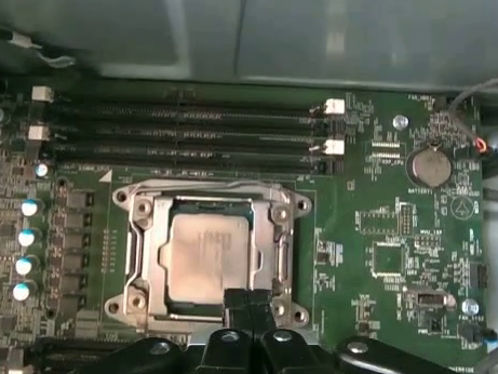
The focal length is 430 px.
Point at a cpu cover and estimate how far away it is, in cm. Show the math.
Position in the image: (212, 197)
Endpoints: (127, 255), (292, 259)
Apparent size = sqrt((292 - 127)**2 + (259 - 255)**2) = 165 px
True size ~ 8.3 cm
Distance = focal length * true size / apparent size = 430 * 8.3 / 165 = 21.6 cm
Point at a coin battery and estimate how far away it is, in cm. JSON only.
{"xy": [430, 165], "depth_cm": 22.1}
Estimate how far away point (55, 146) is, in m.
0.221
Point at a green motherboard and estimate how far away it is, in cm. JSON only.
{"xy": [396, 236], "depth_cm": 22.2}
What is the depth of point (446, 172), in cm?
22.1
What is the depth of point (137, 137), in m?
0.226
